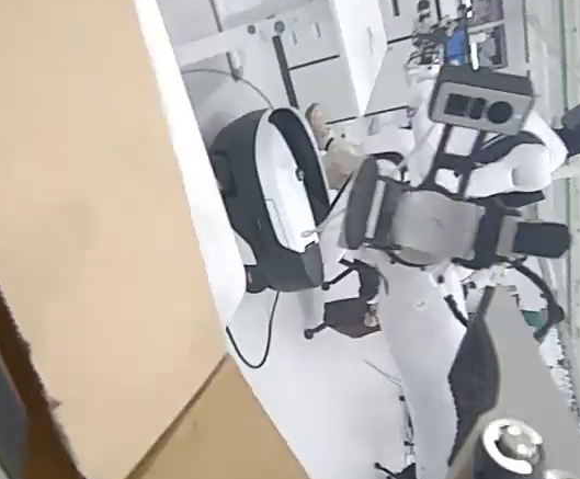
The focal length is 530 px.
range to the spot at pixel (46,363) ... 16.9 centimeters
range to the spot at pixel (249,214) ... 190.1 centimeters
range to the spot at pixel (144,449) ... 20.8 centimeters
